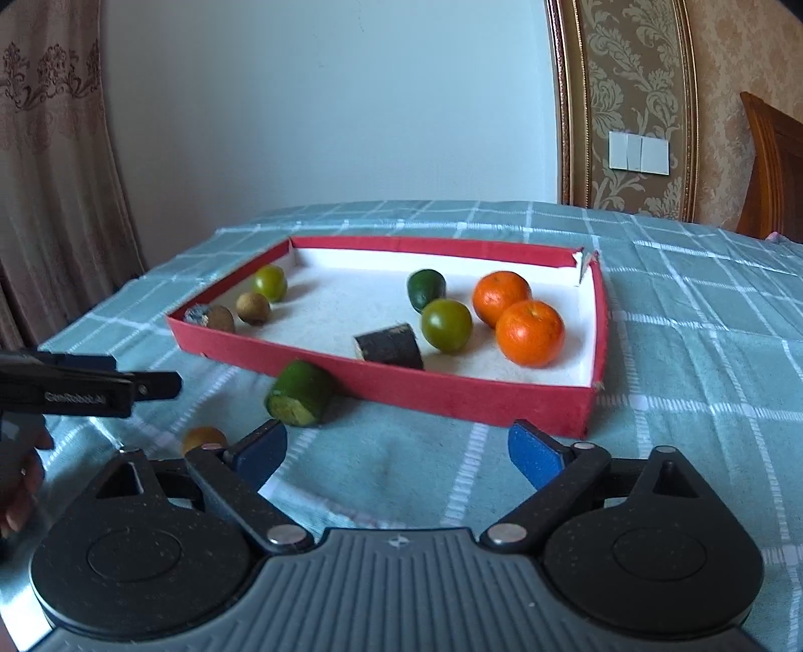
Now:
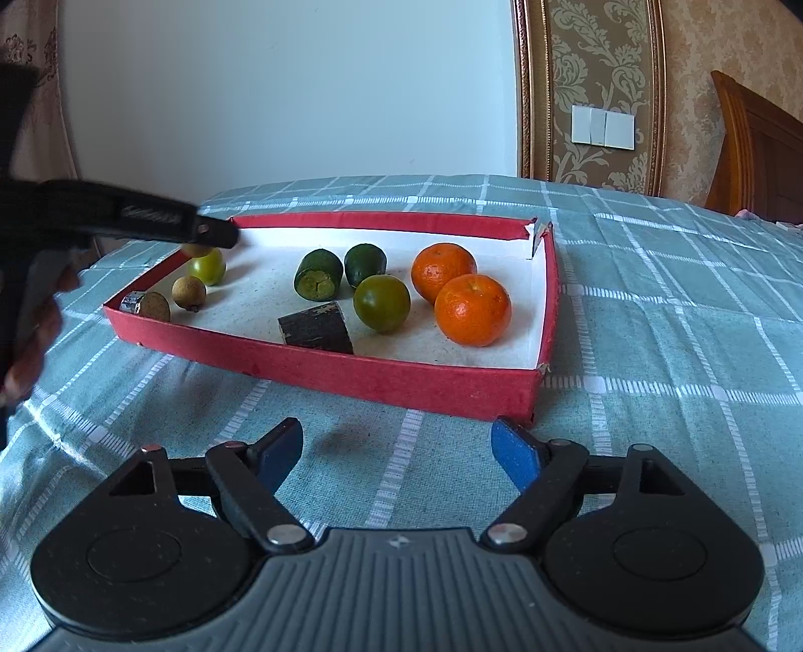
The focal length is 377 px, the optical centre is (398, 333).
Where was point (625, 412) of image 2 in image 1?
[666, 427]
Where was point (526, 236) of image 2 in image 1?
[574, 264]
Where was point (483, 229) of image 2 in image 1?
[534, 257]
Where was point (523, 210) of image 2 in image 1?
[568, 238]
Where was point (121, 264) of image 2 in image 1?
[173, 276]
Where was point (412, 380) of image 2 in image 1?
[483, 395]
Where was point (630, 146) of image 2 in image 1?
[665, 171]
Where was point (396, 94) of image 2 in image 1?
[440, 119]
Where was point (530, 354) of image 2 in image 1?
[582, 374]
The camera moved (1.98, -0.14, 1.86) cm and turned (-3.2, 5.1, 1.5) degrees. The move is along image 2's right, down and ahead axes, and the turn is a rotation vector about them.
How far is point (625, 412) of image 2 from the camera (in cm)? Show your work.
Same point in image 1: (666, 427)
Lens distortion: too large to triangulate
Estimated depth ≈ 16.5 cm
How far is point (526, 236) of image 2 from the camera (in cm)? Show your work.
Same point in image 1: (574, 264)
Lens distortion: too large to triangulate
Estimated depth ≈ 29.7 cm
